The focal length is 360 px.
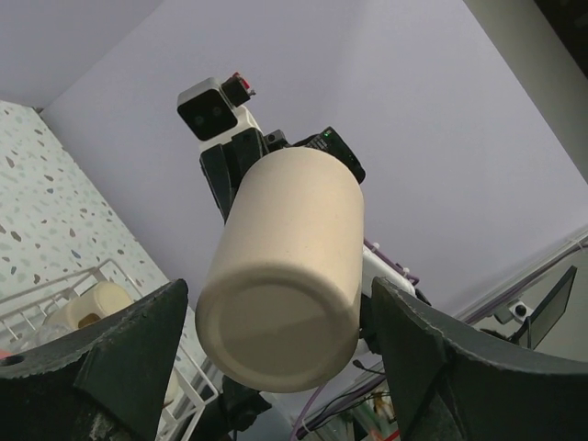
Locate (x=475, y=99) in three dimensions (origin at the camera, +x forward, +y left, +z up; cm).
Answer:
(79.5, -39.3, 27.7)

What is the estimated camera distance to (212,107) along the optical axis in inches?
11.93

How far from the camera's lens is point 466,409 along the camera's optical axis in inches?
2.68

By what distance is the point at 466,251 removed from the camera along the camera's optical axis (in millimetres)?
842

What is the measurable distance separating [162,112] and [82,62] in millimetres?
209

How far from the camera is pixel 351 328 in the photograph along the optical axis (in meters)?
0.128

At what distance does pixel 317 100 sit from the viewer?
2.732ft

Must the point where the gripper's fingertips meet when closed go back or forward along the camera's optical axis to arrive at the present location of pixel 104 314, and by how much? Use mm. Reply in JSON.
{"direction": "forward", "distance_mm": 291}

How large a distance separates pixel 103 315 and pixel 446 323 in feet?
1.490

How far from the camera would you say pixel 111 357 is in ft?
0.275

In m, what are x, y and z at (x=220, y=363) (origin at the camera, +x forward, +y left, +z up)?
(0.133, 0.030, -0.052)

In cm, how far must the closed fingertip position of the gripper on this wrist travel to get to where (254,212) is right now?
3.2

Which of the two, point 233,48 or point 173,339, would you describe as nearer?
point 173,339

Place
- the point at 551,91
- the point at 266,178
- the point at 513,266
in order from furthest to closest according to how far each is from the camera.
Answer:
the point at 551,91
the point at 513,266
the point at 266,178

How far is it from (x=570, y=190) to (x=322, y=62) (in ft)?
2.078

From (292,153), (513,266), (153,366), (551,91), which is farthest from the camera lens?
(551,91)

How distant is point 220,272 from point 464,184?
81.3cm

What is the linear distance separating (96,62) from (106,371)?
100.3cm

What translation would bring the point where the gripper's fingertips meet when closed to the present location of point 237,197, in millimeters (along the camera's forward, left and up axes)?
(41, 25, 38)

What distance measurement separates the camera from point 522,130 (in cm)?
79.4

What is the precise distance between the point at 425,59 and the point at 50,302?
861 mm

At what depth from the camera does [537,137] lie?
31.23 inches

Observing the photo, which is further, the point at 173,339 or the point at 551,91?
the point at 551,91

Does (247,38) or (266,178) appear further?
(247,38)

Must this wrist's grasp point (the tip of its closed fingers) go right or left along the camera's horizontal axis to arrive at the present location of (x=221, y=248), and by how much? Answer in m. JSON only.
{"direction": "left", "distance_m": 0.023}

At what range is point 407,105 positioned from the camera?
811mm

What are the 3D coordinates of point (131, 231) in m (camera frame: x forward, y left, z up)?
(0.901, 0.425, -0.022)
